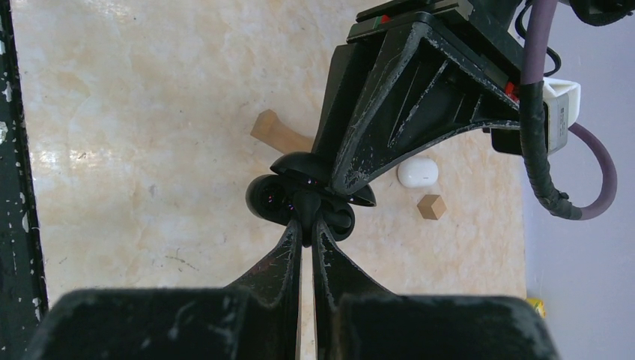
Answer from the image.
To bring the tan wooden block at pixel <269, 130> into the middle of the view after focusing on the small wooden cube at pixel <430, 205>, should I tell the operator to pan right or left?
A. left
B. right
A
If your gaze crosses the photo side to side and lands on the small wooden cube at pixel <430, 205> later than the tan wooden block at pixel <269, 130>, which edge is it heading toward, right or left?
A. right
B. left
A
